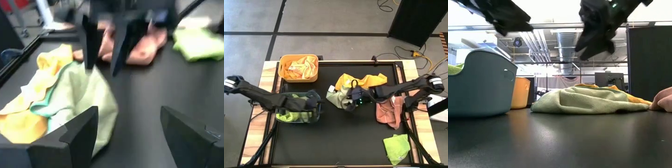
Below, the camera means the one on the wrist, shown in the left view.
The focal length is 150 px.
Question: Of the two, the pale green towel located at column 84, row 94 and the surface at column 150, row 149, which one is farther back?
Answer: The pale green towel located at column 84, row 94

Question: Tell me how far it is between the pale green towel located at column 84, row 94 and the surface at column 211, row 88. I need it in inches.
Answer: Around 12.5 in

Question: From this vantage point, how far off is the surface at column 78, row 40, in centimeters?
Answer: Around 62.1 cm

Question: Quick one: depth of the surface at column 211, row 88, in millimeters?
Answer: Around 376 mm

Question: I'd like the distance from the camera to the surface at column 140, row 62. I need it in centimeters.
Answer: Around 45.2 cm

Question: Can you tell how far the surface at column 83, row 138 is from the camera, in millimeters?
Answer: Around 73 mm

